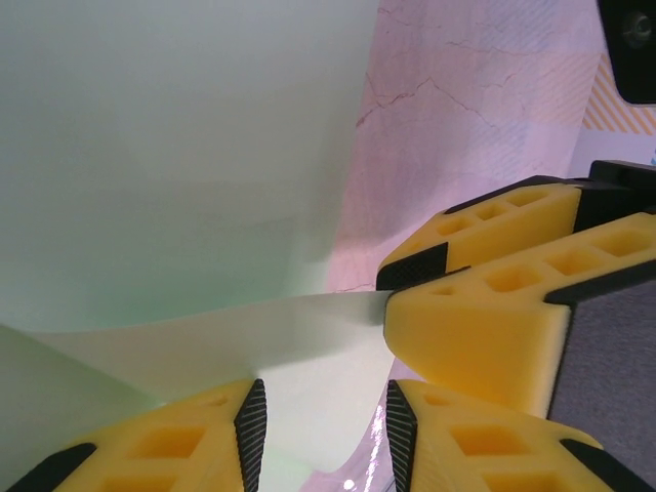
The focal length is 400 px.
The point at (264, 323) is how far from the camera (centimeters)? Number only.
11.6

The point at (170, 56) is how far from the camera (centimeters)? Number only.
7.3

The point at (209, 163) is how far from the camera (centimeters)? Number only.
8.7

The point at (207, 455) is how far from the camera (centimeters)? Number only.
6.0

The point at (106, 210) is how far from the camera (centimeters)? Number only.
7.2

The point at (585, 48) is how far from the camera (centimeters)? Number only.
36.2

